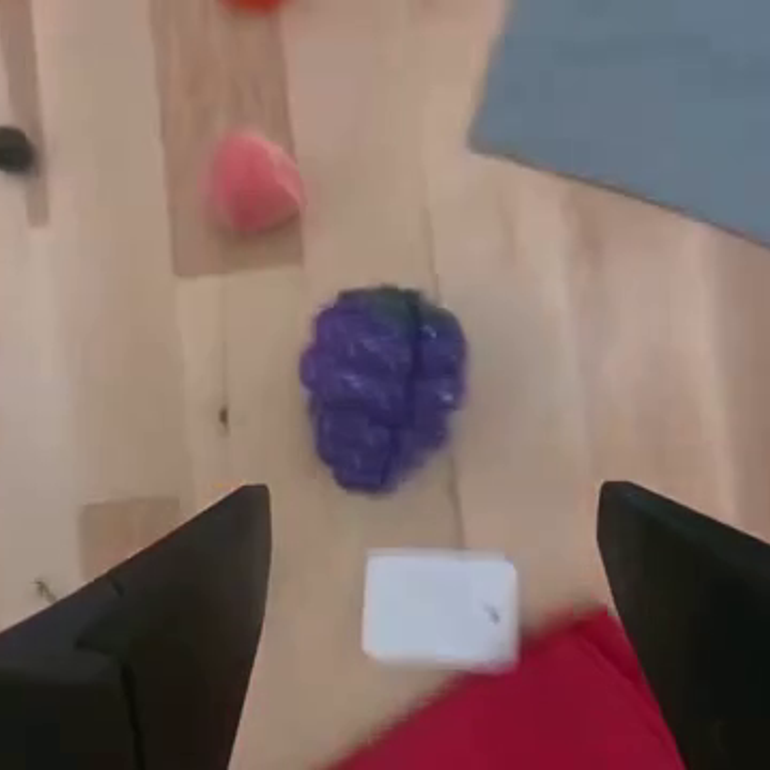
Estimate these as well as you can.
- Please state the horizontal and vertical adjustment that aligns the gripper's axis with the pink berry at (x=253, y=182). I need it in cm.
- Move 4.6 cm to the left and 4.0 cm up.
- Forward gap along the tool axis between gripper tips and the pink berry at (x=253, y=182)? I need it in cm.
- Estimated 12.6 cm.
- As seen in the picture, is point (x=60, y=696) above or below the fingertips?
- In the picture, point (x=60, y=696) is below the fingertips.
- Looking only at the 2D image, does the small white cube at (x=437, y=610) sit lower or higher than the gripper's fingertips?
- In the 2D image, the small white cube at (x=437, y=610) appears lower than the gripper's fingertips.
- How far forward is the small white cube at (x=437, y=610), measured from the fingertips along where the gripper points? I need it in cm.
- Looks like 8.9 cm.
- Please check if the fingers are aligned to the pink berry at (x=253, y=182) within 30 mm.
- no
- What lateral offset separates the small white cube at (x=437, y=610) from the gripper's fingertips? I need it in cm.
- Maybe 1.1 cm to the right.
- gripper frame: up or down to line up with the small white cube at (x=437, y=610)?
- It's down in the gripper's frame.
